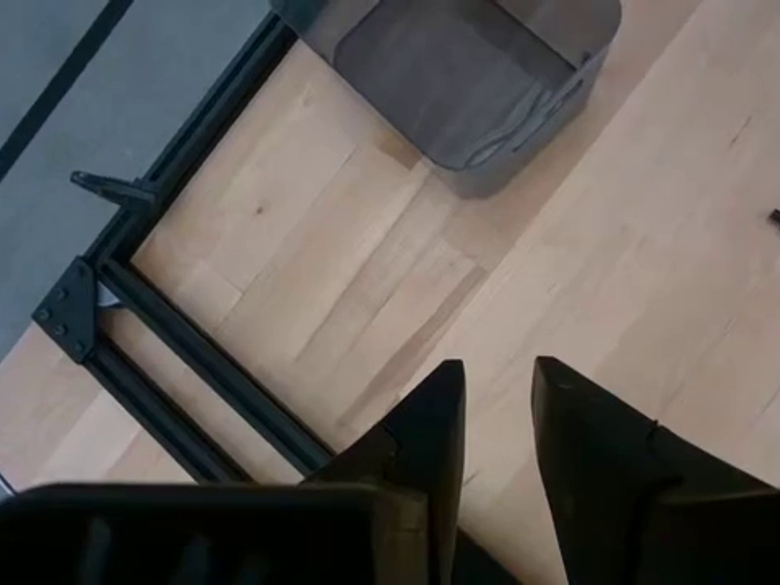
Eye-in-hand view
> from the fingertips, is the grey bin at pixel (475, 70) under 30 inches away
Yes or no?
yes
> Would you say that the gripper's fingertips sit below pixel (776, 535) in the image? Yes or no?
No.
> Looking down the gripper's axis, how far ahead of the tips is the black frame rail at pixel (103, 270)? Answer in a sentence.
Counting only the direction the gripper points, the black frame rail at pixel (103, 270) is ahead of the jaw tips by 0.283 meters.
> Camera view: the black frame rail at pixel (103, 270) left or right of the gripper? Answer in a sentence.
Measured against the claw, the black frame rail at pixel (103, 270) lies left.
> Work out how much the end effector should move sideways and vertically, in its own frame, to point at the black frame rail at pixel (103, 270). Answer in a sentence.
The sideways and vertical offset from the gripper's axis to the black frame rail at pixel (103, 270) is 0.269 meters to the left and 0.061 meters down.
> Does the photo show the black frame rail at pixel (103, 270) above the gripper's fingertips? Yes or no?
Yes.
